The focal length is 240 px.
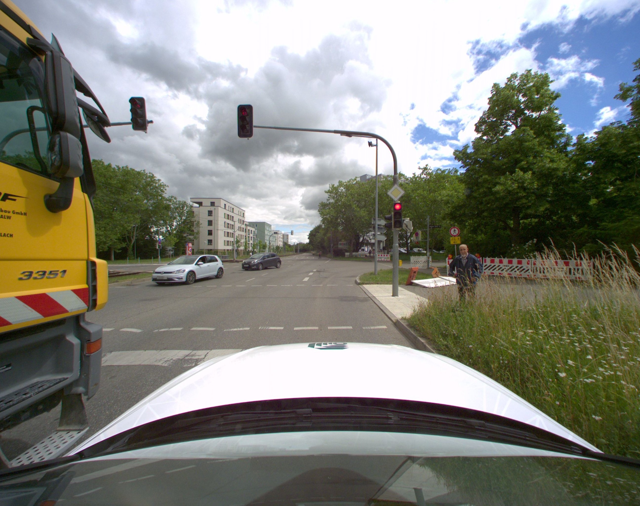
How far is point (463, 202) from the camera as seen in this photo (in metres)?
15.5

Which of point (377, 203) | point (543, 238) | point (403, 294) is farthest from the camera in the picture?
point (543, 238)

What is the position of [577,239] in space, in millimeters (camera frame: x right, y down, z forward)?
(12597, -601, 11904)

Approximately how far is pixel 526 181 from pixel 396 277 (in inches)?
315

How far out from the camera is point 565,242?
12.5 metres

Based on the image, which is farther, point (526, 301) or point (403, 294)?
point (403, 294)

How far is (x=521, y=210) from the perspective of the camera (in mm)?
13832

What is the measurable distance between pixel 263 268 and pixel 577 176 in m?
22.4

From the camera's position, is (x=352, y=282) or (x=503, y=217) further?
(x=503, y=217)

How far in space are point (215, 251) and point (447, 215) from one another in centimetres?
6353

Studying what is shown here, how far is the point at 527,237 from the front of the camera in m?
15.9

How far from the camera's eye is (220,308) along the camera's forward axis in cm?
668

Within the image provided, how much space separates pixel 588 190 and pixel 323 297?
14666 millimetres

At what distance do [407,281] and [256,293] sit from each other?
21.2ft

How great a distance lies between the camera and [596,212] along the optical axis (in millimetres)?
11751

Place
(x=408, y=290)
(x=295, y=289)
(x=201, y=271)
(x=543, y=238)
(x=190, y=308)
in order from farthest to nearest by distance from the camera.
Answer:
(x=543, y=238) → (x=201, y=271) → (x=295, y=289) → (x=408, y=290) → (x=190, y=308)

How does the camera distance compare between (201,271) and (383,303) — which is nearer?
(383,303)

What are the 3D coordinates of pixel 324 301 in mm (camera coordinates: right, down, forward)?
(-7, 1550, 7601)

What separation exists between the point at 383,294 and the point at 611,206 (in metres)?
13.5

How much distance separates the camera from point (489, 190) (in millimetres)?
15905

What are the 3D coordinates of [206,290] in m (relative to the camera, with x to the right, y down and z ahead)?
(-4.82, 1.58, 9.75)

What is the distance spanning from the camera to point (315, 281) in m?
12.4

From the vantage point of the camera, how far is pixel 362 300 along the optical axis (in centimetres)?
751
